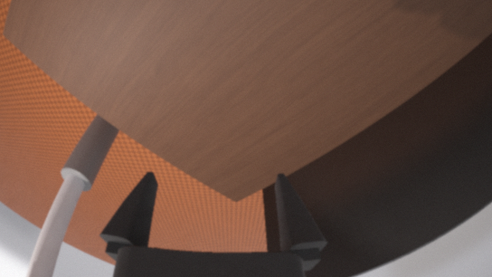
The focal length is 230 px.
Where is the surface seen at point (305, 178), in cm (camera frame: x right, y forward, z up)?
(15.6, 59.7, -10.4)

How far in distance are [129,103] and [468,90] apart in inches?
27.61

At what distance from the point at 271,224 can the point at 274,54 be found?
44.4 cm

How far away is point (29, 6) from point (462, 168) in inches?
31.50

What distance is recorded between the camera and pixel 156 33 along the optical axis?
0.273 metres

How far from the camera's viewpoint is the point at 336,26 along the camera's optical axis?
272 millimetres

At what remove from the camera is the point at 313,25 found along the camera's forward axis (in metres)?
0.271

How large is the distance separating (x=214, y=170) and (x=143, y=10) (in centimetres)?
31.6

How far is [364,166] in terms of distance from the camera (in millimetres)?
487

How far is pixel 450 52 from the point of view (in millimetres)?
282

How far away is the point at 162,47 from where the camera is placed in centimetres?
28.6

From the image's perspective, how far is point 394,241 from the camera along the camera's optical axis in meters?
0.345

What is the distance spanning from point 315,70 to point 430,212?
13.23 inches

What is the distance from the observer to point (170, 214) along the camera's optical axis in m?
1.941

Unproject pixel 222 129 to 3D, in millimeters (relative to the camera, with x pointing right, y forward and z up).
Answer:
(-38, 388, 14)

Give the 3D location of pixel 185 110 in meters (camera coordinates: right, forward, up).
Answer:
(-0.097, 0.359, 0.043)

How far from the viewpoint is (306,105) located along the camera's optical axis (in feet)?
1.176
